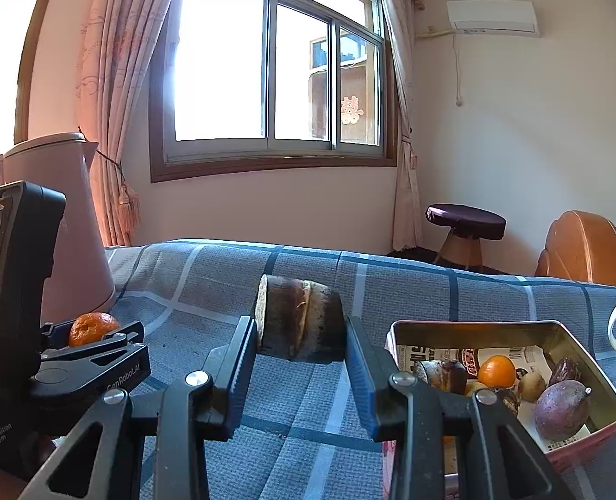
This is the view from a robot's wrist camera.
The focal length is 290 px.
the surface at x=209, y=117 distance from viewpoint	1139mm
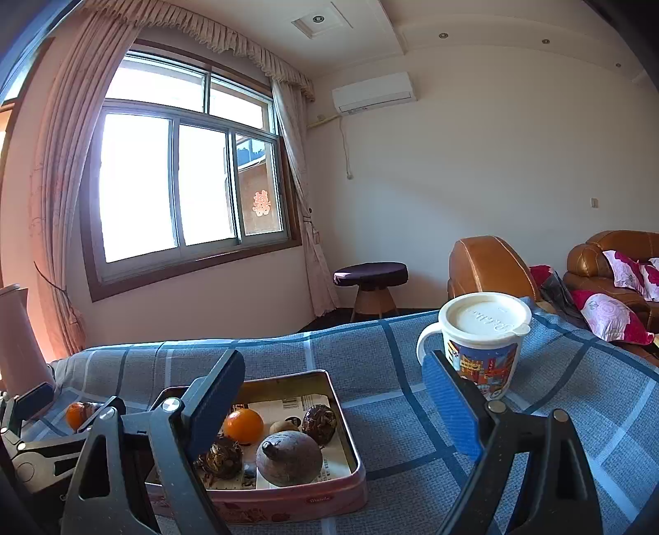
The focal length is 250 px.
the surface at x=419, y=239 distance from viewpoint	2232mm
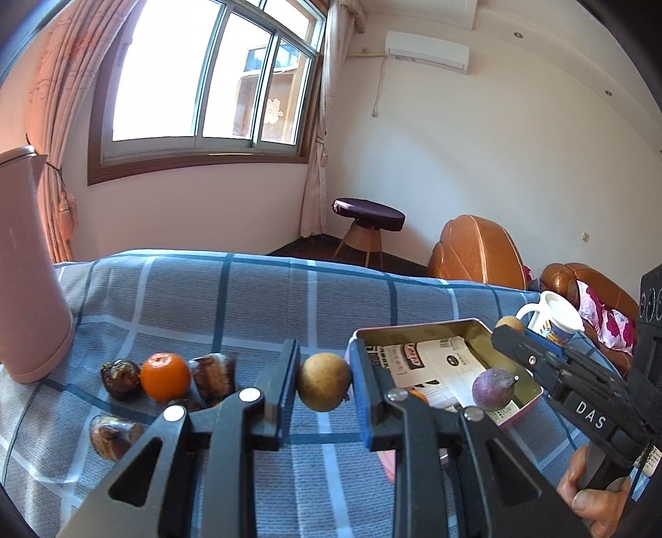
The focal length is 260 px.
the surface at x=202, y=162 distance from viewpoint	1088mm
